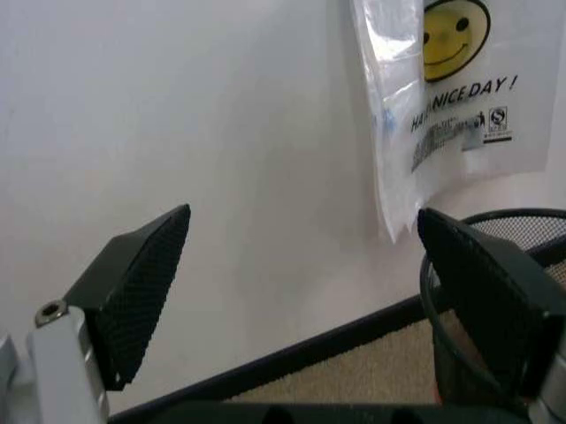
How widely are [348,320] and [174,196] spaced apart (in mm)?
383

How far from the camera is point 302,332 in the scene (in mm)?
581

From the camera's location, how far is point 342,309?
0.582m

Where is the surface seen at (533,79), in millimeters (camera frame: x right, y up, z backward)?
(372, 149, -423)

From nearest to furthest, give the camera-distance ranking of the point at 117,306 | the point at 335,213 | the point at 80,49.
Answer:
1. the point at 117,306
2. the point at 80,49
3. the point at 335,213

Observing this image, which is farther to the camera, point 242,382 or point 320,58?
point 242,382

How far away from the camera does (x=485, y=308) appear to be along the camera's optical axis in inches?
3.45

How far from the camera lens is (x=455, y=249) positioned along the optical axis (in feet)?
0.327

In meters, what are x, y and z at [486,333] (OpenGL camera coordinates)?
(0.063, -0.027, -0.088)

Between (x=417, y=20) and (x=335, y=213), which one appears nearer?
(x=417, y=20)

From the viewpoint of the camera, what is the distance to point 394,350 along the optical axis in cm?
57.7

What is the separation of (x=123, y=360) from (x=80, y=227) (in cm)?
46.0

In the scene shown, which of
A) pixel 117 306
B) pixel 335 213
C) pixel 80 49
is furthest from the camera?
pixel 335 213

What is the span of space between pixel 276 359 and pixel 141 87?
441 mm

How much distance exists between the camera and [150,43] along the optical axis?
1.288 ft

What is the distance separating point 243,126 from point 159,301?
1.211 ft

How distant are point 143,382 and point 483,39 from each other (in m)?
0.729

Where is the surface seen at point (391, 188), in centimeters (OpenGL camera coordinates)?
(15.9, 2.8, -41.8)

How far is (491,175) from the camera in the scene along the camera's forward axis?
48.8 cm

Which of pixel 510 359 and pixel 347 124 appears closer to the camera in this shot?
pixel 510 359

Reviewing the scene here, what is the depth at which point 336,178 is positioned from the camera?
1.634 ft

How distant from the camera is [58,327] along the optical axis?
0.067 metres

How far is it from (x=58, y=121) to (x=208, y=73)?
0.215m
